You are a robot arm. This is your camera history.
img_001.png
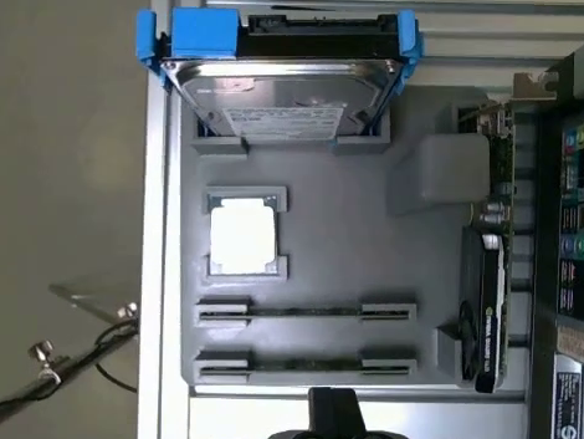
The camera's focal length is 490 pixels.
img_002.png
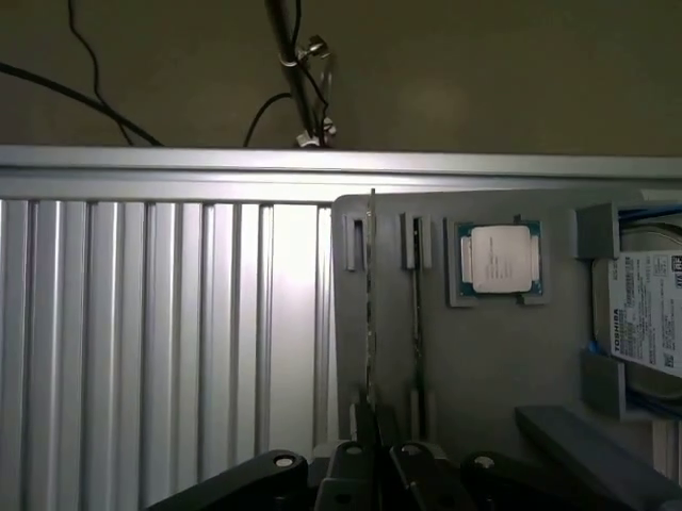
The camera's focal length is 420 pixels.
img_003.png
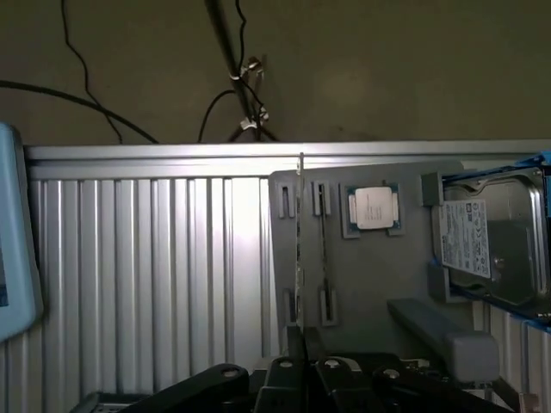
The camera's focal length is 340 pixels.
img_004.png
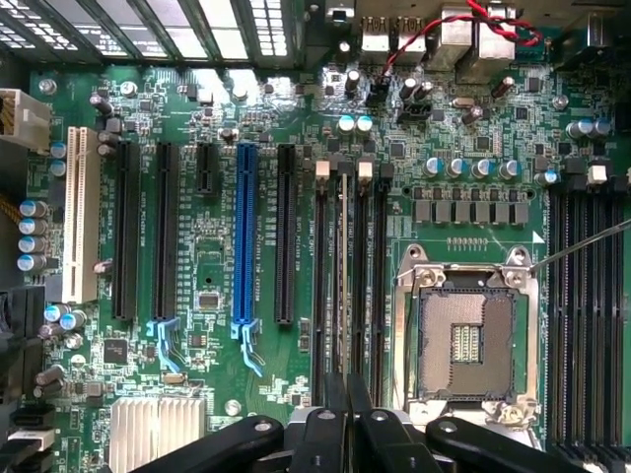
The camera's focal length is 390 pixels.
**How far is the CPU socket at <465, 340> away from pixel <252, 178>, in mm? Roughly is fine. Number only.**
139

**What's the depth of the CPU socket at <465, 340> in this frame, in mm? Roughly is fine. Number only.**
204

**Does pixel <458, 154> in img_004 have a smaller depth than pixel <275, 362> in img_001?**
yes

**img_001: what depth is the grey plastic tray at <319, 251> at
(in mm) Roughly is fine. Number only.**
336

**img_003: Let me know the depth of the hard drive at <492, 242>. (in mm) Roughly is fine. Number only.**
251

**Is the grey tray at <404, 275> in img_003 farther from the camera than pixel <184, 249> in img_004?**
yes

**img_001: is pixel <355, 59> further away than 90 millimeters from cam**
yes

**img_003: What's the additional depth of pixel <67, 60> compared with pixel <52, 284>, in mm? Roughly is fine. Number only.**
849

